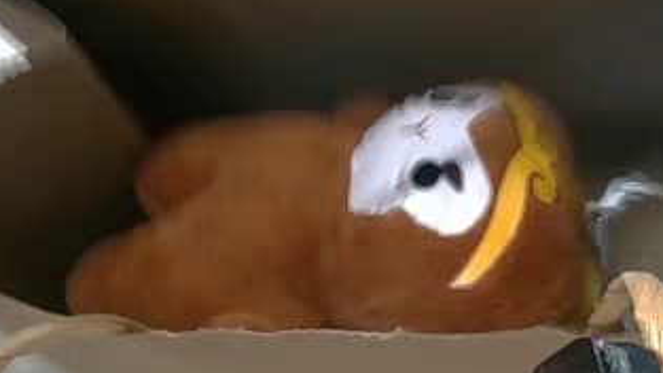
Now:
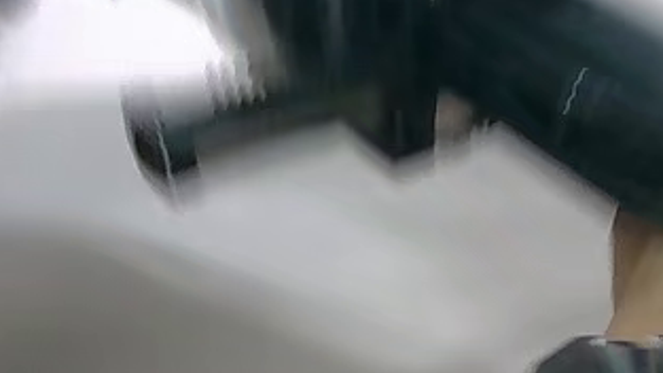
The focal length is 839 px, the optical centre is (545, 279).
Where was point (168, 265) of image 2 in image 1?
out of view
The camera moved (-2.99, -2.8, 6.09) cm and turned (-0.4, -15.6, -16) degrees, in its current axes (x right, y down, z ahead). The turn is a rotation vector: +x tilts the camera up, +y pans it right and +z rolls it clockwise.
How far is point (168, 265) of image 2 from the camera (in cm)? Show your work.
In image 1: out of view, so can't triangulate
Depth by eye ≈ 27.1 cm
